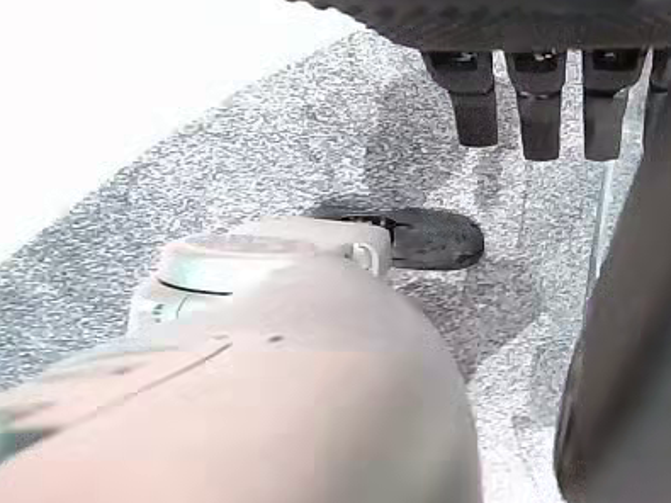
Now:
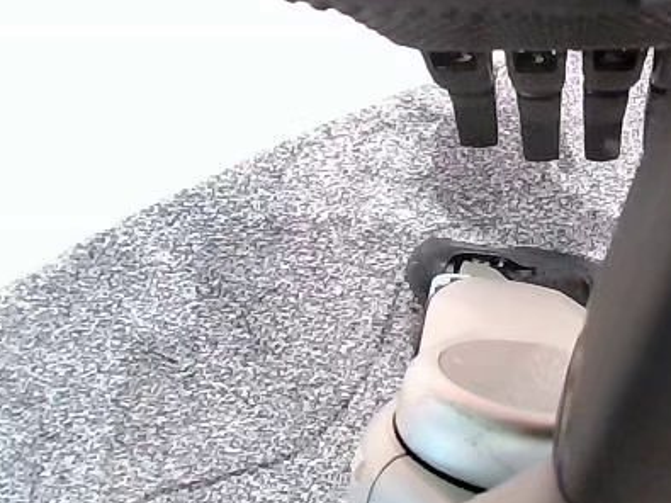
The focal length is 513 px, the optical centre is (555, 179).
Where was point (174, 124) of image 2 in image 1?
[17, 172]
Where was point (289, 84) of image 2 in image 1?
[111, 114]
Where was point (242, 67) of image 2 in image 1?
[62, 107]
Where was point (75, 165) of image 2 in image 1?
out of view
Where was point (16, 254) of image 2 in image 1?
out of view
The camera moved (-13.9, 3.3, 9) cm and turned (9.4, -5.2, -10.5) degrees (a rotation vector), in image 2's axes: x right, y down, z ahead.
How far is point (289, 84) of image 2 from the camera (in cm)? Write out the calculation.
In image 1: (111, 114)
Lens distortion: small
Corrected for the turn = (111, 114) rotated by (-9.4, 5.2, 10.5) degrees = (203, 131)
Parallax in x = 203 - 289 = -86 px
Pixels from centre = 203 - 555 = -352 px
Depth = (focal length * move right - pixels from centre * move ahead) / parallax = (513 * (-13.9) - (-352) * 9) / (-86) = (-7130.7 - (-3168)) / (-86) = -3962.7 / (-86) = 46.1 cm
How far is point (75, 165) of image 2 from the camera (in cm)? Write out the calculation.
In image 1: out of view, so can't triangulate
Depth by eye ~ 42.0 cm
